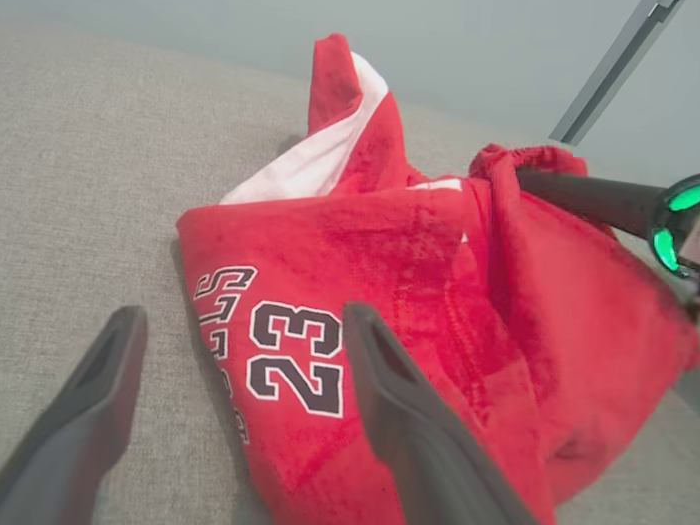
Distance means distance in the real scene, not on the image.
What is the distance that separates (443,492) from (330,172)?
0.533ft

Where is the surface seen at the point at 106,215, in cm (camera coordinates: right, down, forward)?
(-10.5, -2.0, 20.1)

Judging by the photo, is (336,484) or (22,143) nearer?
(336,484)

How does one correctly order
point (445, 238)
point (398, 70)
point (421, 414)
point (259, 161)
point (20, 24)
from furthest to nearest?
point (398, 70) > point (20, 24) > point (259, 161) > point (445, 238) > point (421, 414)

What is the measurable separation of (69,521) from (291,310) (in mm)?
106

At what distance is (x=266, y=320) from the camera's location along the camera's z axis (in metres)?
0.16

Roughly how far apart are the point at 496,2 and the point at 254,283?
2.253 feet

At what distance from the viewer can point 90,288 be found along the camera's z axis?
17.2 centimetres

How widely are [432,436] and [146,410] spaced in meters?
0.11

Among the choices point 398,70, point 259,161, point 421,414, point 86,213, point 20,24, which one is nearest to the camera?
point 421,414

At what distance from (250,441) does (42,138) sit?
0.19 m

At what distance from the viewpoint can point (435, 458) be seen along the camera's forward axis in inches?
2.83

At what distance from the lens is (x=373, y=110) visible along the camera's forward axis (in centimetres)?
22.7

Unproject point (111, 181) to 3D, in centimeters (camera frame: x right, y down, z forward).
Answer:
(-11.2, -3.8, 21.7)

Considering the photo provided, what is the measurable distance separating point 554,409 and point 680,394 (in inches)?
5.25

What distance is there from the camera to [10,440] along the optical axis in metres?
0.13

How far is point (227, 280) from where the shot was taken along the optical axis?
0.17m

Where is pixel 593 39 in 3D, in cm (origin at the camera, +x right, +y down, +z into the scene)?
(35.1, -32.7, 78.5)

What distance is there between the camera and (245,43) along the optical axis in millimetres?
644

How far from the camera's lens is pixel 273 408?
0.478ft

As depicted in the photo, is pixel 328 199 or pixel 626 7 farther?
pixel 626 7

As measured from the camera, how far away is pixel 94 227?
193 millimetres

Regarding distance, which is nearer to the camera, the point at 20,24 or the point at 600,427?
the point at 600,427
